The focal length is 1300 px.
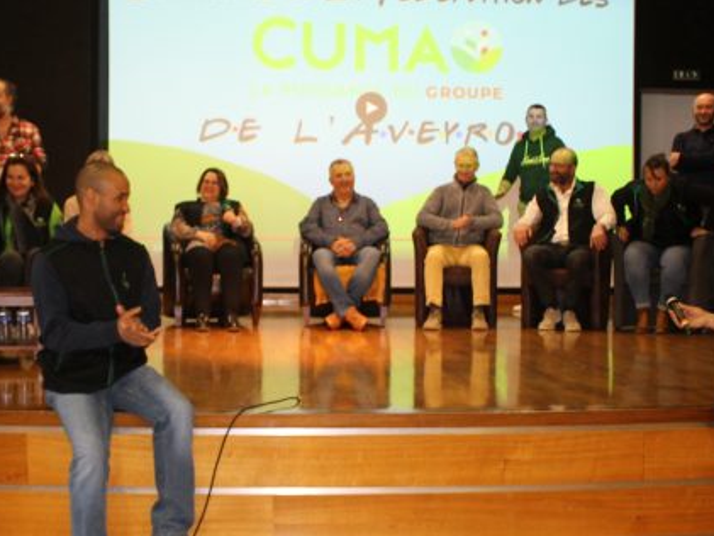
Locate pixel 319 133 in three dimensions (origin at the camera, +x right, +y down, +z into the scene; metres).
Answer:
(-0.26, -0.95, 9.15)

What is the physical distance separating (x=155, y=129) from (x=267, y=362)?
3.88 metres

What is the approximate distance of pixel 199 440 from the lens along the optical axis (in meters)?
3.92

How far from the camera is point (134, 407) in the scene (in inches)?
150

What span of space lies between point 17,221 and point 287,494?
2.99m

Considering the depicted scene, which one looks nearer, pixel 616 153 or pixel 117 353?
pixel 117 353

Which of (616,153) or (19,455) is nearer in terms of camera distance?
(19,455)

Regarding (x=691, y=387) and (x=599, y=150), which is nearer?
(x=691, y=387)

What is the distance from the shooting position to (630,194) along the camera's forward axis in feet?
23.6

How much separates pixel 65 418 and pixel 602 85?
21.0 feet

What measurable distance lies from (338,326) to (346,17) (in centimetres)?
291

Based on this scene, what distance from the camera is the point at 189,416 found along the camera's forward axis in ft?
12.2

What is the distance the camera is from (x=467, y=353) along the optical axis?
19.4 feet

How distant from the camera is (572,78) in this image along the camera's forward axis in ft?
30.4

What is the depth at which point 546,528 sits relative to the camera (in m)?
3.96

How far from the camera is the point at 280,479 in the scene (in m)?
3.91

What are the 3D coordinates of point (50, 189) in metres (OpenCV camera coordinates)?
(-2.21, -0.57, 9.33)

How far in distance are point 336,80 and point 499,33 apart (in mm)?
1200

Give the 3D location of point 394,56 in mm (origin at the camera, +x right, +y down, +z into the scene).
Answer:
(263, -1489, 9162)

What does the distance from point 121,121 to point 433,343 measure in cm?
357

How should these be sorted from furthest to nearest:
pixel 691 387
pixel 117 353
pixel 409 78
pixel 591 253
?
pixel 409 78, pixel 591 253, pixel 691 387, pixel 117 353

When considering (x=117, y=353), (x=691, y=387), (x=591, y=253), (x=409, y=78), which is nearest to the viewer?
(x=117, y=353)

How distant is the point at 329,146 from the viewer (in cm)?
915
